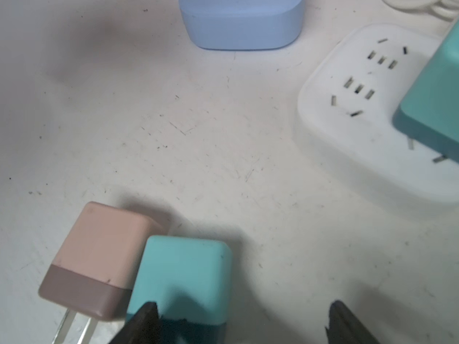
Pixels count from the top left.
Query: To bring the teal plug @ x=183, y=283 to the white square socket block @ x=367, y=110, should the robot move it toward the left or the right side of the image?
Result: Right.
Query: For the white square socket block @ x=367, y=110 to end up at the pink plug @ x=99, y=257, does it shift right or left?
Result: Left.
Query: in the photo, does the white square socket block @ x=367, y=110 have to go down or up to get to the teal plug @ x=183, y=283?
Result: Down.
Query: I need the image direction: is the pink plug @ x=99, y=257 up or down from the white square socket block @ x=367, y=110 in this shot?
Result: Down.
